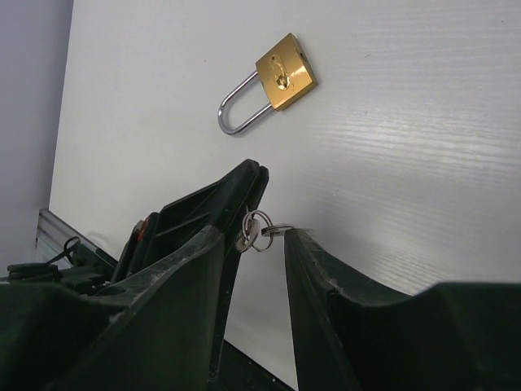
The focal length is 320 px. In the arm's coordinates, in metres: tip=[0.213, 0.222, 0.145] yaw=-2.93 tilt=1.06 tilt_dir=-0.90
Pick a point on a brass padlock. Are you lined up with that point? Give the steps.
Brass padlock: at (285, 72)
Spot straight below the gripper: (362, 220)
Gap right in the picture ~ -0.064 m
Gap up in the picture ~ 0.132 m
Picture right, in the arm's axes = (cos(yaw), sin(yaw)) = (cos(-2.93), sin(-2.93)) = (-0.978, -0.210)
Picture up, in the arm's axes = (-sin(yaw), cos(yaw)) = (0.210, -0.978)
Move = gap right * picture right + gap up * picture up = -0.064 * (-0.978, -0.210) + 0.132 * (0.210, -0.978) = (0.090, -0.116) m
Goal = tip + move = (0.213, 0.222) + (0.090, -0.116) = (0.303, 0.106) m
Length of the move = sqrt(0.090**2 + (-0.116)**2) = 0.147 m
Lined up (within 0.02 m)? 0.147 >= 0.02, so no
